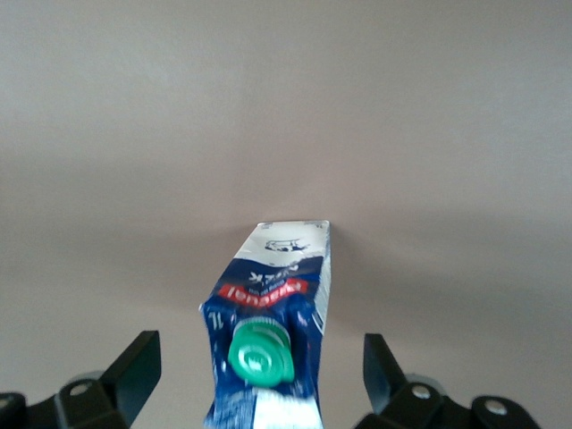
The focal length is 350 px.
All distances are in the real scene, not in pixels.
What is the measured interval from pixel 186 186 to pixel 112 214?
0.094m

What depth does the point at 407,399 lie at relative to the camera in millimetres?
101

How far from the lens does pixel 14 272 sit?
412mm

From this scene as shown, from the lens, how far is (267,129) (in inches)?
13.40

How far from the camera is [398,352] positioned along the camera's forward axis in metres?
0.376

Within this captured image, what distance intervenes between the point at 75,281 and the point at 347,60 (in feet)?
1.271

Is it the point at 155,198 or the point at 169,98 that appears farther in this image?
the point at 155,198

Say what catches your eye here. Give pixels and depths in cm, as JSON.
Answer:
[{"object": "green cap", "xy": [259, 353], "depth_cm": 16.9}]

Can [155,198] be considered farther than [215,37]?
Yes

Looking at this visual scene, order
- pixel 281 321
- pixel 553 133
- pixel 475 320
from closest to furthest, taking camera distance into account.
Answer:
pixel 281 321, pixel 553 133, pixel 475 320

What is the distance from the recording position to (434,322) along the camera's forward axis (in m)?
0.363

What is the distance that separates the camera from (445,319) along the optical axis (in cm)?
36.1

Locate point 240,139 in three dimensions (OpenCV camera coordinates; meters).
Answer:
(-0.047, -0.076, 0.346)

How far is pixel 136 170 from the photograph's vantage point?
36.6 centimetres

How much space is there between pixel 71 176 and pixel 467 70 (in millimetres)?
414

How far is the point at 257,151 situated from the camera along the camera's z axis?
13.64 inches

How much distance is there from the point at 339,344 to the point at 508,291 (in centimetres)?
18.2

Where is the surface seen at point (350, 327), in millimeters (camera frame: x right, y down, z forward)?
(68, 122, 376)
